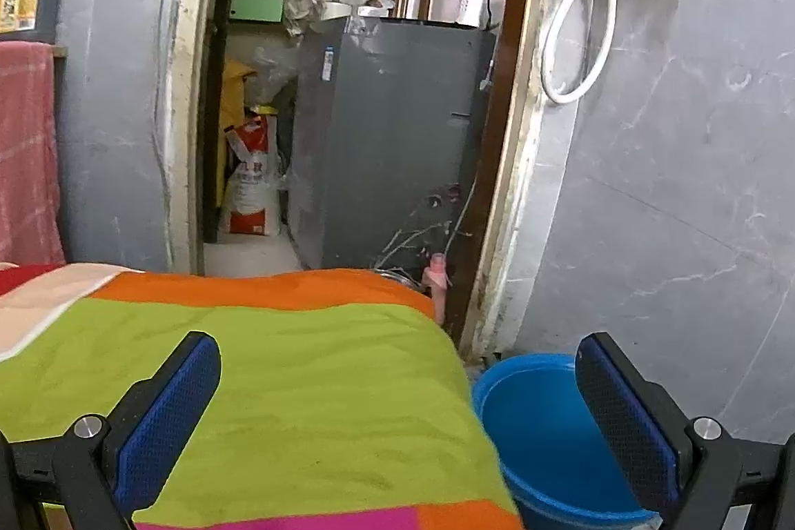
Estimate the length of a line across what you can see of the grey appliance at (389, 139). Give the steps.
Real size ≈ 69.8 cm
Endpoints: (379, 256), (400, 19)
Size in the image = √((400 − 379)² + (256 − 19)²) = 238 px
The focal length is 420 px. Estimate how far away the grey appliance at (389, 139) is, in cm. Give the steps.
Depth = focal length × real size ÷ size in the image = 420 × 69.8 ÷ 238 = 123.2 cm
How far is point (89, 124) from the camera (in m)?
0.59
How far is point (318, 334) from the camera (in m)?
0.33
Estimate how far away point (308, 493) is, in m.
0.18
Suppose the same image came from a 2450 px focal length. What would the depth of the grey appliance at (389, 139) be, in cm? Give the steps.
Depth = focal length × real size ÷ size in the image = 2450 × 69.8 ÷ 238 = 718.5 cm
